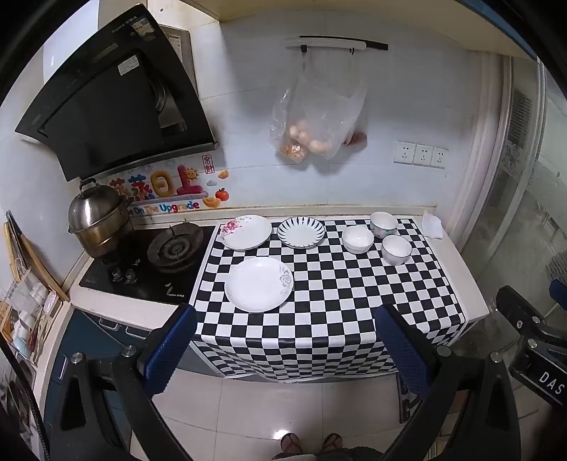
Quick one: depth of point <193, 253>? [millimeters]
715
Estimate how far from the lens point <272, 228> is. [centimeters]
83.1
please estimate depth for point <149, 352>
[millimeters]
69
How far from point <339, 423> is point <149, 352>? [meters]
1.181
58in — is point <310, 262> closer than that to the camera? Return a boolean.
true
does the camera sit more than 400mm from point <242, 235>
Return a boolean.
true
